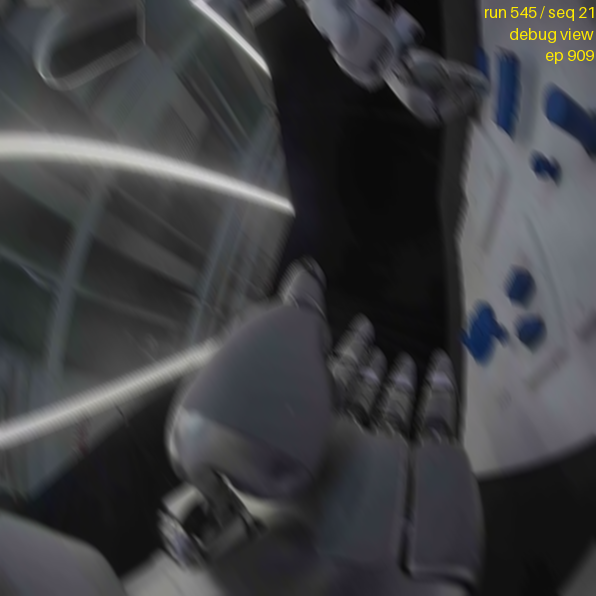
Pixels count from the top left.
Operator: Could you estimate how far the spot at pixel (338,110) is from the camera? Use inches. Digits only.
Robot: 43.9
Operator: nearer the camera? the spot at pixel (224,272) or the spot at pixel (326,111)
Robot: spot at pixel (326,111)
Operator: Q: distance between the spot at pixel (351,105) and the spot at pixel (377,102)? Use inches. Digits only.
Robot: 7.0
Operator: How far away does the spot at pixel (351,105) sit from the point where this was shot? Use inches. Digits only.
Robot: 41.2
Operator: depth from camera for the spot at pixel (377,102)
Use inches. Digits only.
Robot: 36.9
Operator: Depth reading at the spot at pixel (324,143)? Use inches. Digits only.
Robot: 52.9
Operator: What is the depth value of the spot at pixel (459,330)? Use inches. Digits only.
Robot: 12.3
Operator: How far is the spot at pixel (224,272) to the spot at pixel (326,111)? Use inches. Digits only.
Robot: 96.2
